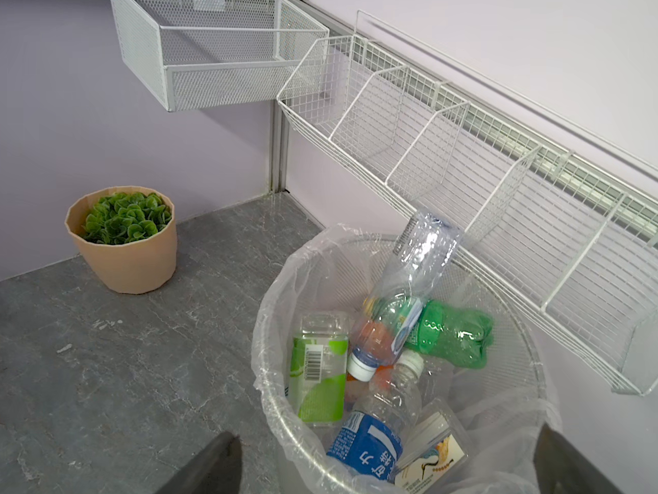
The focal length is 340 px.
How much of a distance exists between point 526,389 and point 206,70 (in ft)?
1.748

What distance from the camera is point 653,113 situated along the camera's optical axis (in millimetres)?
307

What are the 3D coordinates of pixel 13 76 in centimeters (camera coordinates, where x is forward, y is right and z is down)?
(54.9, -41.4, -21.3)

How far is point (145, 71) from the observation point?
52.6cm

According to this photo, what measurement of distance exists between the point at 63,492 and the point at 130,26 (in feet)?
1.770

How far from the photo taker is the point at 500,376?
33.3 centimetres

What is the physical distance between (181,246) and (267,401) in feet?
1.787

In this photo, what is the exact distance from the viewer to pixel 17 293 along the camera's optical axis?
0.625 m

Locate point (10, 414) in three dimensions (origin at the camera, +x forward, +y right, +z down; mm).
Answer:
(502, -388, 197)

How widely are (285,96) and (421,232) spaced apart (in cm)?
30.9

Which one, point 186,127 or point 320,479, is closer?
point 320,479

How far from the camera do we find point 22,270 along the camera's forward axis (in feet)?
2.156

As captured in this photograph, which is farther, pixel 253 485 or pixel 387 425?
pixel 253 485

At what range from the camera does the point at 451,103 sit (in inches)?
18.38

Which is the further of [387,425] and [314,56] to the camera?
[314,56]

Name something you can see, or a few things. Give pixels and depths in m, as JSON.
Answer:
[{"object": "green-labelled bottle", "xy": [317, 369], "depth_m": 0.332}, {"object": "blue-labelled bottle", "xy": [365, 448], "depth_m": 0.311}]

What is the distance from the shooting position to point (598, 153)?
357 millimetres

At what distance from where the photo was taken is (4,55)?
532 millimetres
